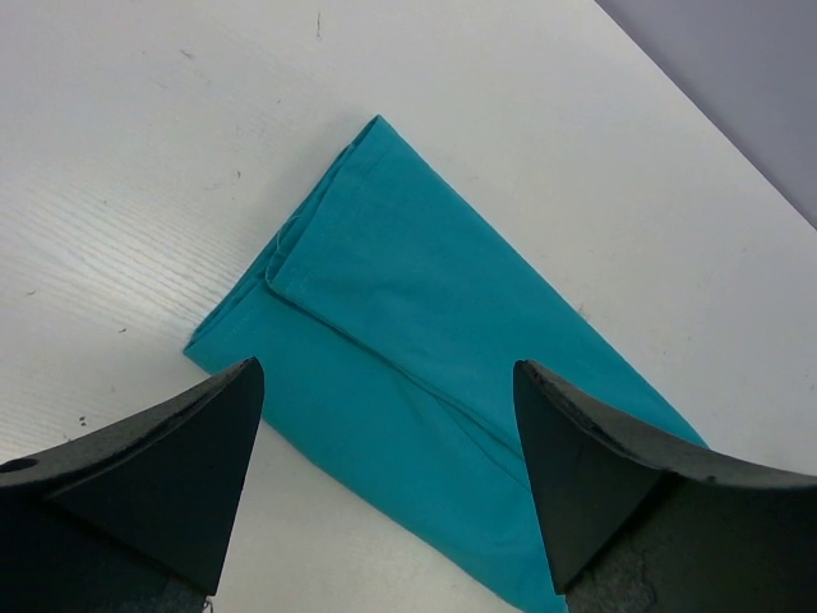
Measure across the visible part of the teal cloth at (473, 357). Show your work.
Actual size ≈ 20.8 cm
Edges: (358, 493), (540, 278)
Apparent size = sqrt((540 - 358)^2 + (493 - 278)^2) = 282 px
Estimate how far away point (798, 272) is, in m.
0.566
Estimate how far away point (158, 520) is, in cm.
8.7
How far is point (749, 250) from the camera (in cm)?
52.7
